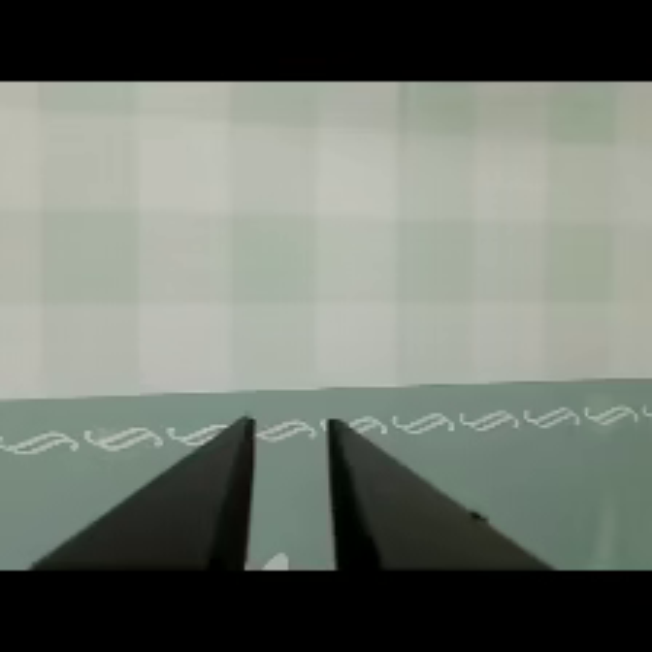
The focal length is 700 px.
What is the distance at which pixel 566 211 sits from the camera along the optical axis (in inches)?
13.60

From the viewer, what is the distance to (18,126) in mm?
282

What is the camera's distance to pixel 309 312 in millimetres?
316

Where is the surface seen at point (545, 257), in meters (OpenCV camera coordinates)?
(0.119, -0.039, 0.344)

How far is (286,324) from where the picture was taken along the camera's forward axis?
12.35 inches

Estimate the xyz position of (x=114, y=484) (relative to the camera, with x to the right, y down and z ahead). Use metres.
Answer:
(-0.081, 0.063, 0.298)

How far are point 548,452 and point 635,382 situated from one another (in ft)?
0.199

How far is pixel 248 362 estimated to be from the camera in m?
0.310

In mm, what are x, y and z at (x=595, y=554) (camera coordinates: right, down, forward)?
(150, 112, 360)

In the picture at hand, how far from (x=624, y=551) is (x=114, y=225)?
301mm

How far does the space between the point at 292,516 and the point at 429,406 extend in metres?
0.083

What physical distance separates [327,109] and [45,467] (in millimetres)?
197

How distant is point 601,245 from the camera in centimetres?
35.1

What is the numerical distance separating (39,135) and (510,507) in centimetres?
27.6

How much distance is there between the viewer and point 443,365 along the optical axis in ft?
1.094

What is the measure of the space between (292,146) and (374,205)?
0.149ft

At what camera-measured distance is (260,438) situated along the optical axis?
31.3 cm

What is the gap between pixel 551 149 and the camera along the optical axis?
0.342 metres
